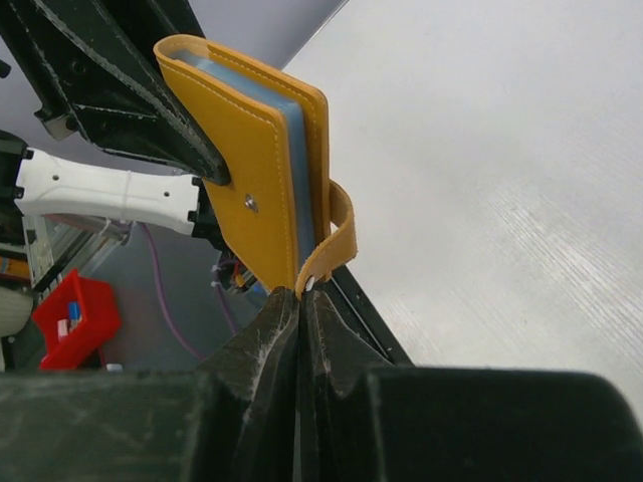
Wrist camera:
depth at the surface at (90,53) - 0.16 m
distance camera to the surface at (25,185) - 0.46 m
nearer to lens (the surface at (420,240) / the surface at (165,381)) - the surface at (165,381)
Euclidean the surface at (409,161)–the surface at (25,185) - 0.45 m
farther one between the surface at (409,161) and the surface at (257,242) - the surface at (409,161)
